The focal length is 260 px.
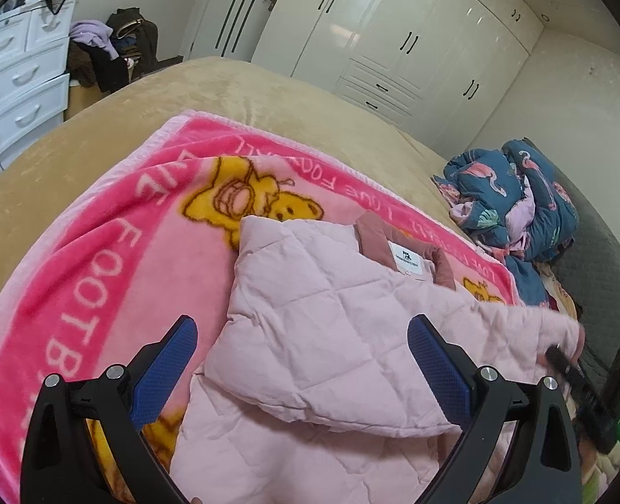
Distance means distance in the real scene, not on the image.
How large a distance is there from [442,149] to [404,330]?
9.248 ft

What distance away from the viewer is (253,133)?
1.722 feet

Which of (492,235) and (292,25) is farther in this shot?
(292,25)

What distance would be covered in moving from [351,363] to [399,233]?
32.7cm

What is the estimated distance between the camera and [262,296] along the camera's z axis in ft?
0.761

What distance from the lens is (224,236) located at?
1.068ft

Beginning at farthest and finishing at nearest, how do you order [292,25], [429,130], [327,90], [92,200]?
1. [429,130]
2. [327,90]
3. [292,25]
4. [92,200]

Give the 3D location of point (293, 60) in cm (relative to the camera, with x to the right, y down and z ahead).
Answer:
(-12.7, -168.9, 183.5)

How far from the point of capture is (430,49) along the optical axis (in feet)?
5.345

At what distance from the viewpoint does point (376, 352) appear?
0.741 feet

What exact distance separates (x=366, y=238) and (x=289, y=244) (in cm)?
15.5

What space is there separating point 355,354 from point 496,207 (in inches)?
34.72

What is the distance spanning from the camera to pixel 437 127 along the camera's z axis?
2233mm

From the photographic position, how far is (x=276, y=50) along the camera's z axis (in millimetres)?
1749

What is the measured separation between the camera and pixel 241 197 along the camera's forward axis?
0.384 meters

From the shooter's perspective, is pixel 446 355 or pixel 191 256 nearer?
pixel 446 355

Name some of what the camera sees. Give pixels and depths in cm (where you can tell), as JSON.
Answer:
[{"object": "pale pink quilted jacket", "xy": [326, 341], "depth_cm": 21.8}, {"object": "tan bedspread", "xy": [174, 105], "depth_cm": 50.7}, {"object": "pink cartoon blanket", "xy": [90, 249], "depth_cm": 21.4}, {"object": "dusty-rose ribbed collar", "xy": [392, 236]}]

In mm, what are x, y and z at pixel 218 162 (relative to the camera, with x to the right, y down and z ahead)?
(-141, -139, 367)
